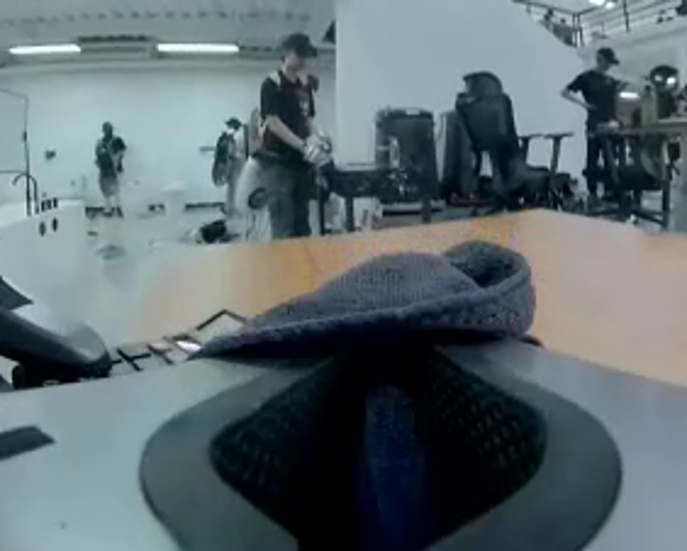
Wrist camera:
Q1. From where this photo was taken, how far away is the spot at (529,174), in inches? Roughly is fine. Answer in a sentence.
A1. The distance between the lens and the spot at (529,174) is 79 in.

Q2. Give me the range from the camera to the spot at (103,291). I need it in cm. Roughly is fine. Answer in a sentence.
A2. The range from the camera to the spot at (103,291) is 271 cm.

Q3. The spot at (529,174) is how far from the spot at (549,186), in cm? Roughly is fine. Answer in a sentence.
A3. As the crow flies, the spot at (549,186) to the spot at (529,174) is 16 cm.

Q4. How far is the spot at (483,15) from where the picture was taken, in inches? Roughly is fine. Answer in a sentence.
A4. The camera is separated from the spot at (483,15) by 136 in.

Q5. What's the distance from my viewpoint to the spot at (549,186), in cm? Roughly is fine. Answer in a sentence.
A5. From the lens, the spot at (549,186) is about 202 cm away.

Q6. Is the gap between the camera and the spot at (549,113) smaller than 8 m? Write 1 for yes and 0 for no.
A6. 1

